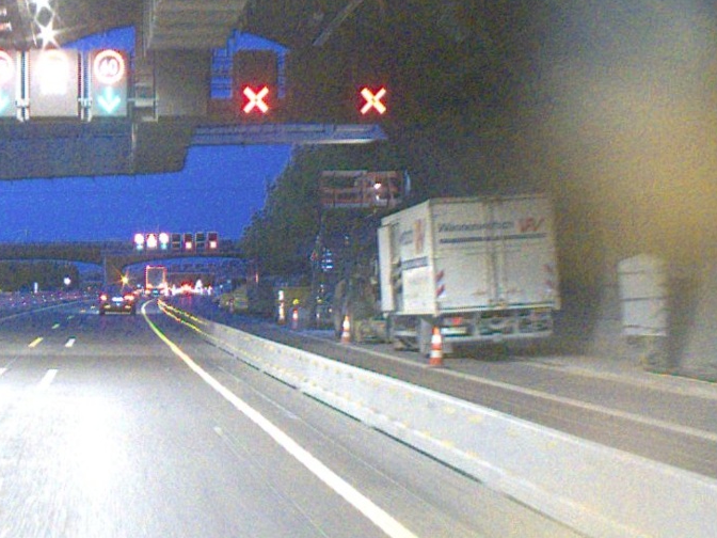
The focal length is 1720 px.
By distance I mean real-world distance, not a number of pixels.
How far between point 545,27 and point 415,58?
28.3 feet

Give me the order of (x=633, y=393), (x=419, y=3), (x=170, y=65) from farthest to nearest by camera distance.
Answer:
(x=170, y=65) > (x=419, y=3) > (x=633, y=393)

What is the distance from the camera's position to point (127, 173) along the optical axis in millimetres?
58455

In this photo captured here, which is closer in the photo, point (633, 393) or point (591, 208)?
point (633, 393)

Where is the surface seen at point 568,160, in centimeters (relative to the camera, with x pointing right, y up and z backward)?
(436, 216, -3724)

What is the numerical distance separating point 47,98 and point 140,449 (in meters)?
24.2

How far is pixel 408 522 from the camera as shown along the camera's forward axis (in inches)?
453

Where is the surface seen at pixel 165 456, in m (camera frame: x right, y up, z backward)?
(-1.74, -1.62, -15.54)

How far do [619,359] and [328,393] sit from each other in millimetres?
13135

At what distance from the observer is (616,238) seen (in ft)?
118

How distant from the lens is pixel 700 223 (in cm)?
3093

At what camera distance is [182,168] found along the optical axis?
2250 inches

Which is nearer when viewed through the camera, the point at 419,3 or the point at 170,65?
the point at 419,3

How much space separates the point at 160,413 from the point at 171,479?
665 cm

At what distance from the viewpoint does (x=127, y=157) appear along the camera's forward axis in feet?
191

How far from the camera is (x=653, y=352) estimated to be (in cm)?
3127

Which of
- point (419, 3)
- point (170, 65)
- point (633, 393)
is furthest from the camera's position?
point (170, 65)

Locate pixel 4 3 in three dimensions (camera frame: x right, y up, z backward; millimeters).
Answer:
(-7420, 5350, -35767)

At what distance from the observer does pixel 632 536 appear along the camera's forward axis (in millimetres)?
10091

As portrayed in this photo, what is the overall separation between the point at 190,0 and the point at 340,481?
17.9 m

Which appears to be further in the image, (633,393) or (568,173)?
(568,173)

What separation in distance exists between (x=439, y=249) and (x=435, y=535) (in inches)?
984

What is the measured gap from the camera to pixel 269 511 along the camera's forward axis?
39.1 ft
